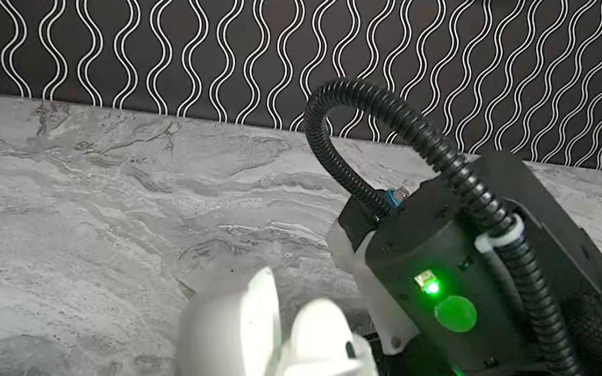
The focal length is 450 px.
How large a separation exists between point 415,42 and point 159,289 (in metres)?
0.49

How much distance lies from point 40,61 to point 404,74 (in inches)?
19.43

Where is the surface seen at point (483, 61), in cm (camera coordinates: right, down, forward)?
(29.3, -19.0, 68.9)

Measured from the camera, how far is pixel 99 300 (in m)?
0.36

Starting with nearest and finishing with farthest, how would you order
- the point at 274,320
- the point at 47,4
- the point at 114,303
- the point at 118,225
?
the point at 274,320, the point at 114,303, the point at 118,225, the point at 47,4

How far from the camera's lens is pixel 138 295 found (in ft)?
1.22

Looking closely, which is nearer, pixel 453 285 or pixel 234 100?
pixel 453 285

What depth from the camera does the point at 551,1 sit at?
0.66m

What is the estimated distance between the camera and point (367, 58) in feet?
2.14

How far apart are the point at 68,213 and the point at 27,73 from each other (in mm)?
255

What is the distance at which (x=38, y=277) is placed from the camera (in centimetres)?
36.7

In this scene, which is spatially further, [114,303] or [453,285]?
[114,303]

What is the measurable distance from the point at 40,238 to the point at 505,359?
382mm

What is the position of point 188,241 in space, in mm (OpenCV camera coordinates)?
(-104, 46, 432)

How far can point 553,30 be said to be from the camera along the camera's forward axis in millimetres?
682

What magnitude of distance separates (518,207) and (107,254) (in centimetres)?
35.5

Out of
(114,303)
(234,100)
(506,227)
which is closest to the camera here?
(506,227)

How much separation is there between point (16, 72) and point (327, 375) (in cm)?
63.4

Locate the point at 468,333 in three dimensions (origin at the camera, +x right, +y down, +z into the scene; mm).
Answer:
(57, 45, 148)

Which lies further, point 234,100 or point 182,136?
point 234,100

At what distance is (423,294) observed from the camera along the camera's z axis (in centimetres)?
14.9

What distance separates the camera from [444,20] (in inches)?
25.30

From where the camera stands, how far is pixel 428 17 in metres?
0.64
